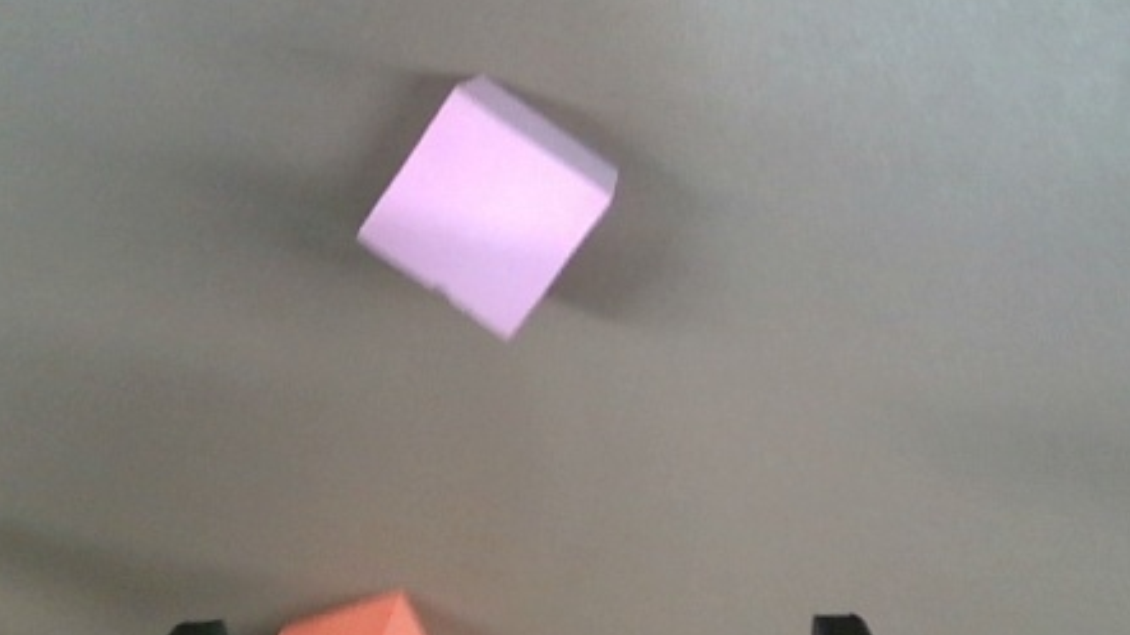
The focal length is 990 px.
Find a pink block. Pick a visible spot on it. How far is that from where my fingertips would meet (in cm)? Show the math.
Where the fingertips would meet: at (525, 631), depth ≈ 16.4 cm
Pink block: at (496, 197), depth ≈ 32.6 cm
Ahead = object depth − fingertip depth = 32.6 − 16.4 = 16.2 cm
Right of the fingertips ≈ -2.0 cm
Down from the fingertips ≈ -8.4 cm
Distance = √(ahead² + right² + down²) = √(16.2² + (-2.0)² + (-8.4)²) = 18.4 cm
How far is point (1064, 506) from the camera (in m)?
0.40
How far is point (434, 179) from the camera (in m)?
0.33
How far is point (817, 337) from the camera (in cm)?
39.1
